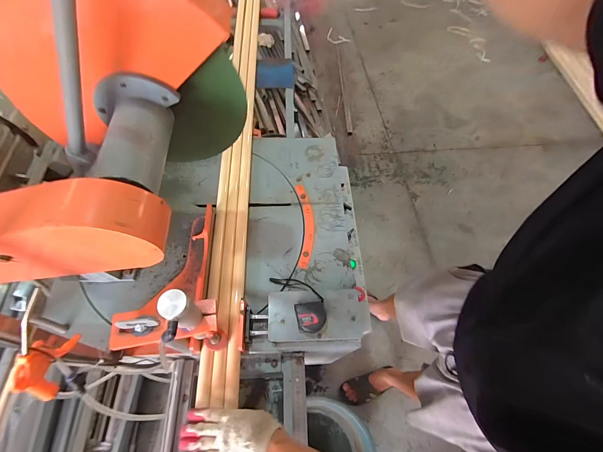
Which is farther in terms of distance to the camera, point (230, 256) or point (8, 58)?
point (230, 256)

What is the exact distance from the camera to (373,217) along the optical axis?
5.397ft

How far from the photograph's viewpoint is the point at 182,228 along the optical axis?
77.3 centimetres

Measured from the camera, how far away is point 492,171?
6.417ft

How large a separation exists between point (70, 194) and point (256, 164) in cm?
58.8

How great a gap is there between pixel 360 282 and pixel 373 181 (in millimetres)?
1075

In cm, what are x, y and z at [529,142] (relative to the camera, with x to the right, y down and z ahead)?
(159.3, -58.2, 207.6)

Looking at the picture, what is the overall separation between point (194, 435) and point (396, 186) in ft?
5.228

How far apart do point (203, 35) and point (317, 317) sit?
52.5cm

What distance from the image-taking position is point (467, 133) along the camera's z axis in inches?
79.55

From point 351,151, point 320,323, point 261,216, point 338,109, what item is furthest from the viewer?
point 338,109

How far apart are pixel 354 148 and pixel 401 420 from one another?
1.478 metres

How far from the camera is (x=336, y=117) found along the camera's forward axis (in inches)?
81.54

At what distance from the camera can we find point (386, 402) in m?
1.276

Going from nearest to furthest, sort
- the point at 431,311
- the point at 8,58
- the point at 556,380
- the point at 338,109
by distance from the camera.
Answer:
1. the point at 556,380
2. the point at 8,58
3. the point at 431,311
4. the point at 338,109

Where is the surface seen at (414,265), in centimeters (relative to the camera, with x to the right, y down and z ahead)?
(58.5, 20.4, 153.9)

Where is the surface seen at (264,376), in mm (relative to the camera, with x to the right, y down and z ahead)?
(-86, 351, 696)

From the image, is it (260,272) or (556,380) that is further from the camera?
(260,272)

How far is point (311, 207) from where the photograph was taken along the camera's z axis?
32.20 inches

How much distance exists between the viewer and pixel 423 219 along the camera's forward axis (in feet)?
5.568

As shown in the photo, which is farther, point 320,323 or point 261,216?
point 261,216

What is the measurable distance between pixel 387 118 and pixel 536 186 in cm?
104.9

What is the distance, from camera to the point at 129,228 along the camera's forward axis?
33.6cm
